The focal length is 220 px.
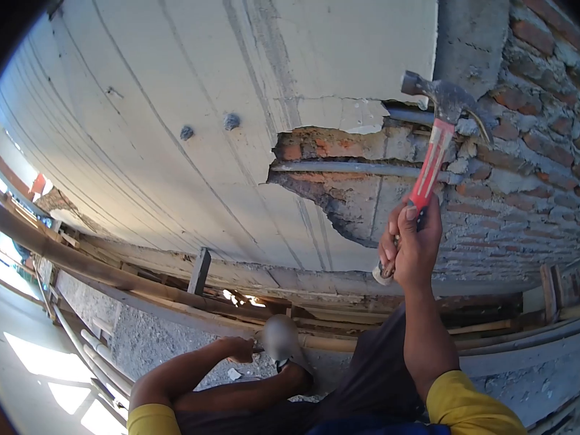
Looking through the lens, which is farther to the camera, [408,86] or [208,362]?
[208,362]

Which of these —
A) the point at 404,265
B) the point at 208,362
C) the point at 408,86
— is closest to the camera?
the point at 408,86

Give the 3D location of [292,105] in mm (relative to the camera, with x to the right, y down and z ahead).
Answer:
(2, -180, 326)

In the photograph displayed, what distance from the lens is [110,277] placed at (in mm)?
491

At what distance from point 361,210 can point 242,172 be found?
0.323 meters

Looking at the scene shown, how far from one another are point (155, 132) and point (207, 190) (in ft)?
0.763

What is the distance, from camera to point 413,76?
0.171 meters

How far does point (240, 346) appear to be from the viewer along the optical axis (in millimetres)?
459

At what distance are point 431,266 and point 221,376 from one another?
718mm

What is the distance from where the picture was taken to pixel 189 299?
0.899 m

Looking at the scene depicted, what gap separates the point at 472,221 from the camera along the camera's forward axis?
0.522m

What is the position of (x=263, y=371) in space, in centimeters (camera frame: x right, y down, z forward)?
(-9.1, 47.4, 57.3)

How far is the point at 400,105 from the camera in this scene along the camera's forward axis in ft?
0.958

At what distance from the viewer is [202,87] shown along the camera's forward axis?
1.018 feet

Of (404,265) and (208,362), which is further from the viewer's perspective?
(208,362)

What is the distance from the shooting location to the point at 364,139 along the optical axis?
0.379 m

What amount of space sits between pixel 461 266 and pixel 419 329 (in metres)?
0.840

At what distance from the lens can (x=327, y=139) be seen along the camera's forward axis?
0.405m

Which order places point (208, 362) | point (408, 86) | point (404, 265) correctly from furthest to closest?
point (208, 362) → point (404, 265) → point (408, 86)

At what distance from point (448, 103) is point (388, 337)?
20.12 inches

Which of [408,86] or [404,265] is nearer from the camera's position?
[408,86]

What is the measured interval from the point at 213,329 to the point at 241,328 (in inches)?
3.52

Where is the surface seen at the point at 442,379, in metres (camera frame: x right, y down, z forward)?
(0.231, 0.246, 0.212)
